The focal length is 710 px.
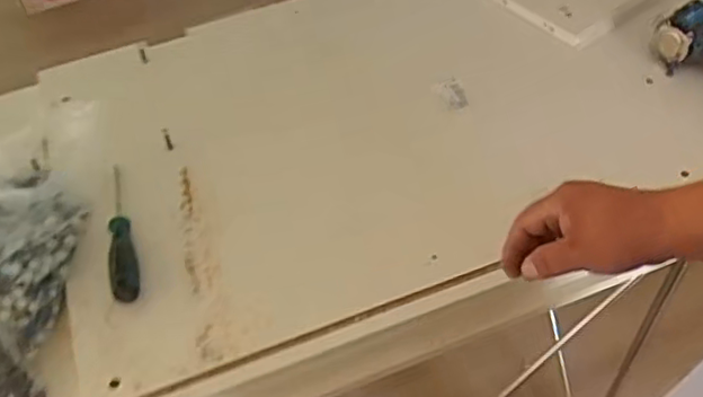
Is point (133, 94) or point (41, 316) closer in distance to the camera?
point (41, 316)

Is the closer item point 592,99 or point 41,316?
point 41,316

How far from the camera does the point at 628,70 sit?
4.922 feet

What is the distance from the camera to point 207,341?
2.430ft

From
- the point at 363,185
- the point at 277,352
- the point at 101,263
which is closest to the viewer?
the point at 277,352

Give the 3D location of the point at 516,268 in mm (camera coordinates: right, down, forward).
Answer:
(146, 62, 629)

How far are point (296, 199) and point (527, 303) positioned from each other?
81.9 cm

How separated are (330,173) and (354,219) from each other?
10.9cm

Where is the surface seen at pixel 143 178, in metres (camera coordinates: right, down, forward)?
(-0.268, -0.025, 0.919)

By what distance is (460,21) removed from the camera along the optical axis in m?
1.33

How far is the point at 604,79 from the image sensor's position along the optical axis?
146.9 cm

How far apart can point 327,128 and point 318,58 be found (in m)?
0.17

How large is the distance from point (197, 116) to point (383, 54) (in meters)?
0.34

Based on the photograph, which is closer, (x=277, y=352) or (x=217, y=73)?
(x=277, y=352)

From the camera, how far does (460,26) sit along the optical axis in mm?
1336

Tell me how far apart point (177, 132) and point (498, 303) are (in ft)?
2.36

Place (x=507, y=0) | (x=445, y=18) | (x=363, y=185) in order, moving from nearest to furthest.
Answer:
(x=507, y=0) → (x=445, y=18) → (x=363, y=185)

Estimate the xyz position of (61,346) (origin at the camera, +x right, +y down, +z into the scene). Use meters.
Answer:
(-0.321, 0.164, 0.789)

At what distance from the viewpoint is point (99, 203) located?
35.61 inches

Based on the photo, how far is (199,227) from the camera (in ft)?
2.75

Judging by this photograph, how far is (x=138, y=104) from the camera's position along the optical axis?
1196 millimetres

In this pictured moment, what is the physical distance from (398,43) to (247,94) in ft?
0.93

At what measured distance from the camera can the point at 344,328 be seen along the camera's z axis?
0.72 meters
